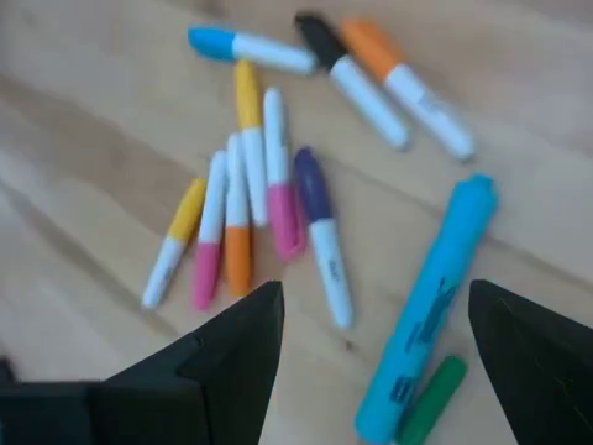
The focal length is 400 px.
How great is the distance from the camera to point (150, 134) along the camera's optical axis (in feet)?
0.883

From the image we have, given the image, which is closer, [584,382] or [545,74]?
[584,382]

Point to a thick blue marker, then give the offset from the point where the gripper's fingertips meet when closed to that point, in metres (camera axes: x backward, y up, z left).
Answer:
(425, 310), offset (-0.050, -0.017, -0.031)

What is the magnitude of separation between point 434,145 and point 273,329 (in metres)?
0.118

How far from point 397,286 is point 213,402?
13.0 cm

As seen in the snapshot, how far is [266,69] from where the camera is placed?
0.222 meters

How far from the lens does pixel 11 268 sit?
0.352 meters

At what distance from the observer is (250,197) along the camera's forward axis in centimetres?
22.0

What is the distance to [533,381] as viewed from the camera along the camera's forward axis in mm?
72

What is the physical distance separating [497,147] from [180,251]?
0.591 feet

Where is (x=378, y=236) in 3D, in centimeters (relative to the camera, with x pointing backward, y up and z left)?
(-18.5, -0.7, -3.9)

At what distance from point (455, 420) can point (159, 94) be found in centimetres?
24.9

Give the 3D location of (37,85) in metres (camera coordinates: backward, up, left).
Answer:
(-0.339, 0.109, 0.205)

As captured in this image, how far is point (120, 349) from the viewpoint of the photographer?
27.8cm

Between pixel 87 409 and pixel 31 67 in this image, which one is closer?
pixel 87 409

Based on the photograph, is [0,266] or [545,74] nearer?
[545,74]

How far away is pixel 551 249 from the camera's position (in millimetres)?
147

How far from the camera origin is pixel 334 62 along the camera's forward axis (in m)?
0.188
